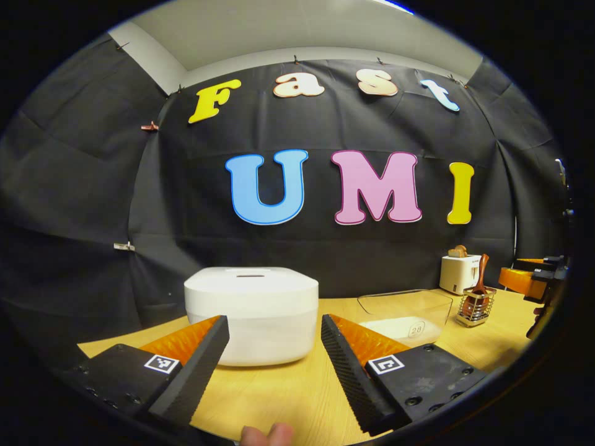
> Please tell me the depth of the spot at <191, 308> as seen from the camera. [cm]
around 24.6 centimetres
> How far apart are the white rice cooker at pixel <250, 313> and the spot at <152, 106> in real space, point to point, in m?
around 1.381 metres
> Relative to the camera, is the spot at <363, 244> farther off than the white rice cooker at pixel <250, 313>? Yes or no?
yes
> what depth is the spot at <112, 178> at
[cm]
around 57.3 centimetres
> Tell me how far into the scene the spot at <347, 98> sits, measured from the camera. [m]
around 0.699 metres
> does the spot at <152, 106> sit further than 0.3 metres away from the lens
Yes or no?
yes
